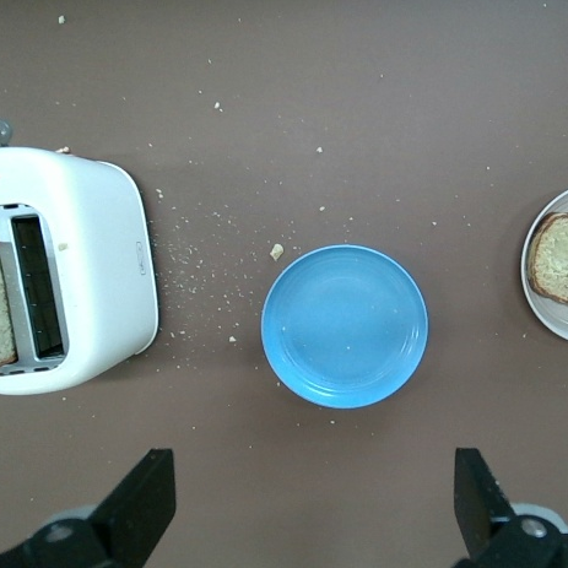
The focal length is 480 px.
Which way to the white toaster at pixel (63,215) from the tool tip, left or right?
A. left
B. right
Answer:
A
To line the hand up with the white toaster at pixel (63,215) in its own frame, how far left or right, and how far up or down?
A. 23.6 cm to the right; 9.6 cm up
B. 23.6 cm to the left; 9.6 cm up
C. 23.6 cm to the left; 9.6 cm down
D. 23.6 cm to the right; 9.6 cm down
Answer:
B
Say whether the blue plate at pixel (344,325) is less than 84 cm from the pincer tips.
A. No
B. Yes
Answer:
B
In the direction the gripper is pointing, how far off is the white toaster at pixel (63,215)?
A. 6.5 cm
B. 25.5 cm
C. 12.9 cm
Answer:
B
